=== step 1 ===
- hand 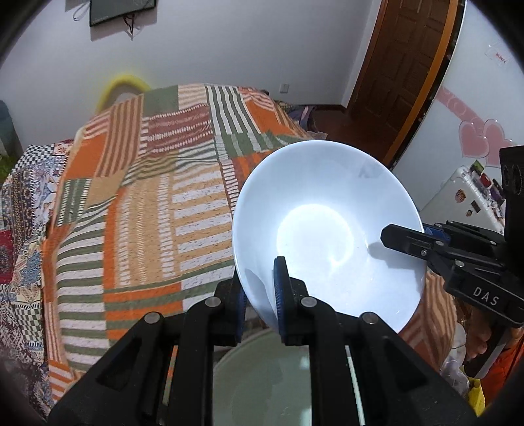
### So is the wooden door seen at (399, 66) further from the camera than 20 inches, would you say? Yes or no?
Yes.

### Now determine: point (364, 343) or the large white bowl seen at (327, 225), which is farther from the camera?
The large white bowl seen at (327, 225).

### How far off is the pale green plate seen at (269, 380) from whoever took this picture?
Approx. 5.7 inches.

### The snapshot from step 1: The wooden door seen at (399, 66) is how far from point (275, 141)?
Approx. 71.6 inches.

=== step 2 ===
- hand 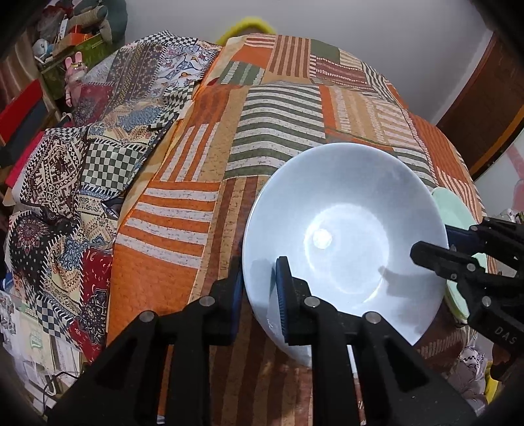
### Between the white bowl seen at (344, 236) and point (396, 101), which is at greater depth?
Point (396, 101).

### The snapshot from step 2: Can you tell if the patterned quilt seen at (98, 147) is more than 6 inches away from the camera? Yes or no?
Yes.

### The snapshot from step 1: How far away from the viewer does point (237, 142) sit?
Approx. 15.5 inches.

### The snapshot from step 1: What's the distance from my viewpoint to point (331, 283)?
Approx. 5.6 inches.

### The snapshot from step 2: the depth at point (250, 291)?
Approx. 3.7 inches.

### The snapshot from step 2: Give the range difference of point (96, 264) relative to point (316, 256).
Approx. 2.3 inches.

